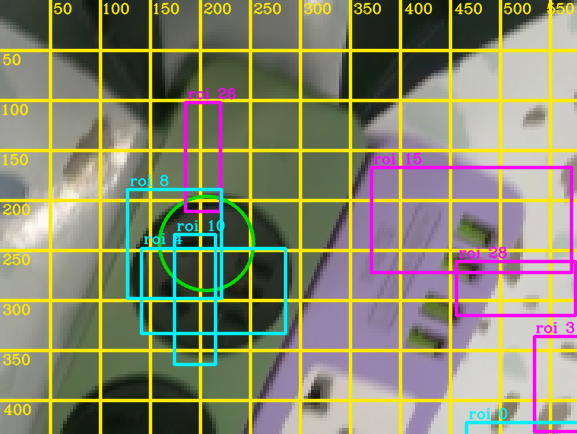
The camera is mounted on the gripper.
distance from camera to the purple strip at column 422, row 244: 6 inches
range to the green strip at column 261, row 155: 5 inches
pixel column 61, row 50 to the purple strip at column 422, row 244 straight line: 4 inches
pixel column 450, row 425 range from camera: 8 inches
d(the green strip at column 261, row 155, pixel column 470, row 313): 3 inches
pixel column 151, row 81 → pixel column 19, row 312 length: 3 inches
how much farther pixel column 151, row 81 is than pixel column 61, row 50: 1 inch
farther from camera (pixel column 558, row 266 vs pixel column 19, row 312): pixel column 558, row 266
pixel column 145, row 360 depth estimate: 5 inches
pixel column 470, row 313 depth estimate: 6 inches
